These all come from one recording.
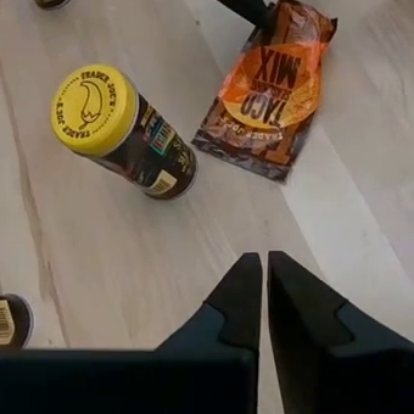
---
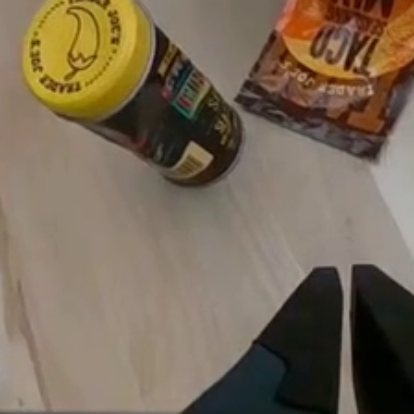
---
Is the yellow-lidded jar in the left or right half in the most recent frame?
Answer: left
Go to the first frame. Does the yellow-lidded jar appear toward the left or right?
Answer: left
